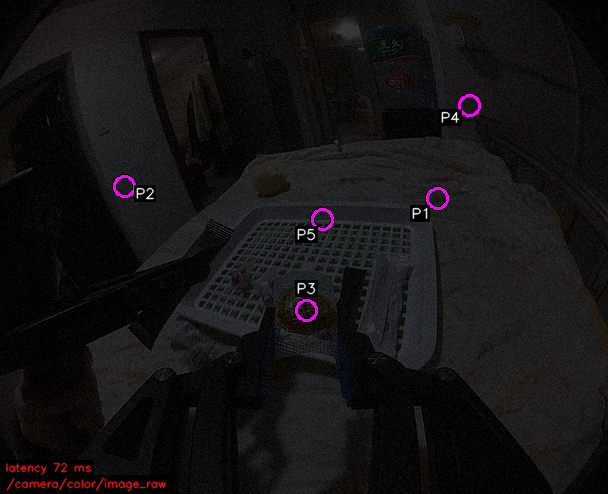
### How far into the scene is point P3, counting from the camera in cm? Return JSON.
{"result_cm": 10.2}

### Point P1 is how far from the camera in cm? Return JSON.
{"result_cm": 39.6}

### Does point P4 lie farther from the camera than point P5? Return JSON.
{"result": true}

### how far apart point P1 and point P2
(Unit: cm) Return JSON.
{"result_cm": 165.5}

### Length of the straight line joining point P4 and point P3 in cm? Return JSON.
{"result_cm": 88.3}

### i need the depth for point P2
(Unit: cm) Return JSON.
{"result_cm": 115.9}

